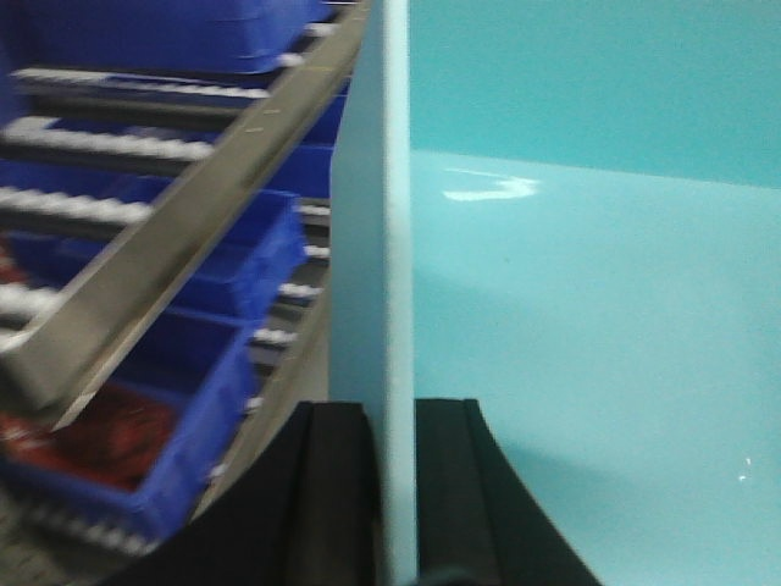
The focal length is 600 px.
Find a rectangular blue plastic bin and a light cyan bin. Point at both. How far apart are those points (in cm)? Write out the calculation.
Rectangular blue plastic bin: at (226, 36), depth ≈ 71.0 cm
Light cyan bin: at (594, 210), depth ≈ 24.3 cm
Offset across the image ≈ 36.0 cm
Depth offset = 71.0 - 24.3 = 46.7 cm
Distance = √(offset across the image² + depth offset²) = √(36.0² + 46.7²) = 59.0 cm
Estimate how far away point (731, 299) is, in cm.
23.3
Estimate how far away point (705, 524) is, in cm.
21.1
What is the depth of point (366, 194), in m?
0.140
